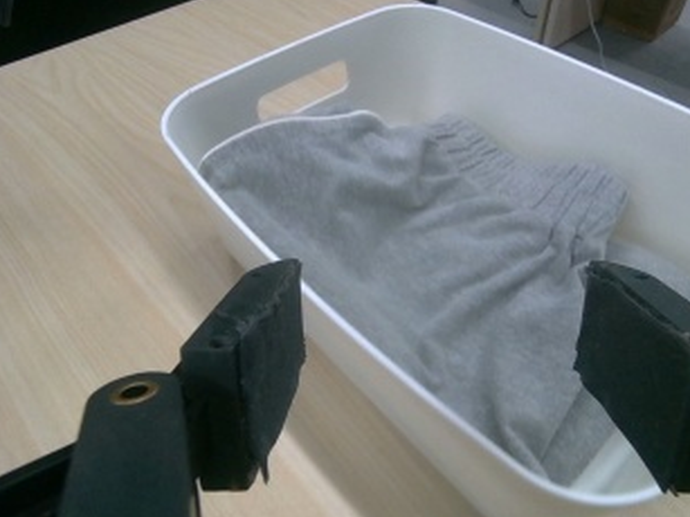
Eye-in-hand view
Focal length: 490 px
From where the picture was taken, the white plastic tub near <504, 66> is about 29.6 centimeters away.
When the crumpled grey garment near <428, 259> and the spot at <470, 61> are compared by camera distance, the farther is the spot at <470, 61>.
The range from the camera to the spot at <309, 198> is 26.0 centimeters.
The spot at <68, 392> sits 26.7 centimeters from the camera.
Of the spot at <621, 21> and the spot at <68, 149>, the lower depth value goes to the spot at <68, 149>.
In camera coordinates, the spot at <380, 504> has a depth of 21.5 centimeters.
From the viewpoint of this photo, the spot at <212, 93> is 27.4 centimeters away.
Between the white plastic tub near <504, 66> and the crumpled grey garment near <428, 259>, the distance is 13.6 centimeters.
